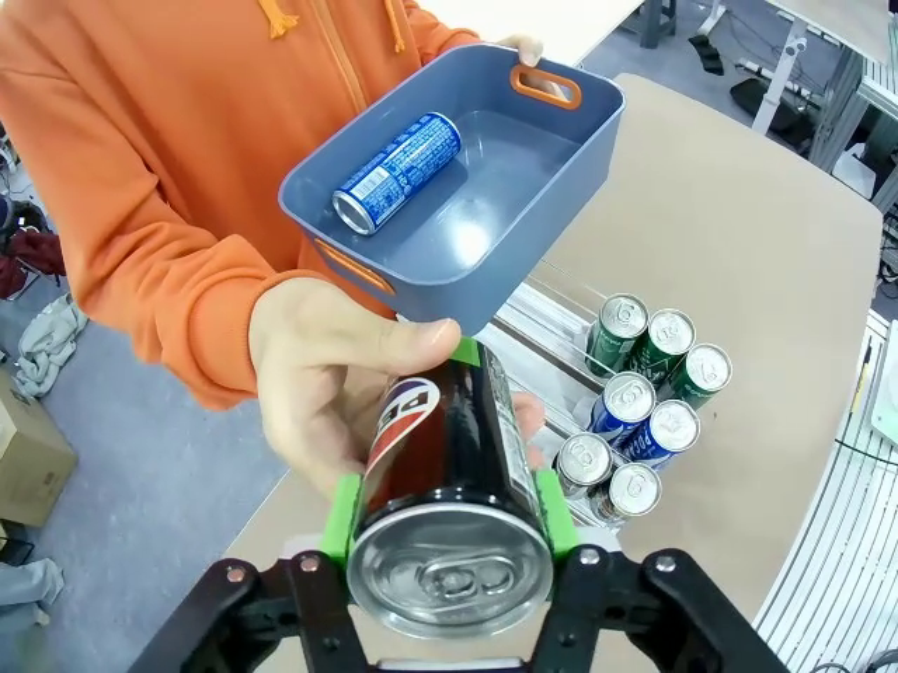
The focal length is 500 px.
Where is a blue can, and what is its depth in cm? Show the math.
Position in the image: (403, 167)
Endpoints: (379, 151), (417, 191)
Size in pixels = sqrt((417 - 379)^2 + (191 - 151)^2) = 55 px
True size ≈ 5.1 cm
Depth = focal length * true size / size in pixels = 500 * 5.1 / 55 = 46.4 cm
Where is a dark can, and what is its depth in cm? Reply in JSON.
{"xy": [451, 560], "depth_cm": 10.7}
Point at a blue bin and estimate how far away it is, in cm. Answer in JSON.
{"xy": [469, 237], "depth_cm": 45.8}
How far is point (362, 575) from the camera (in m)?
0.11
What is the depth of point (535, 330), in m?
0.65
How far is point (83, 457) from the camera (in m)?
1.58
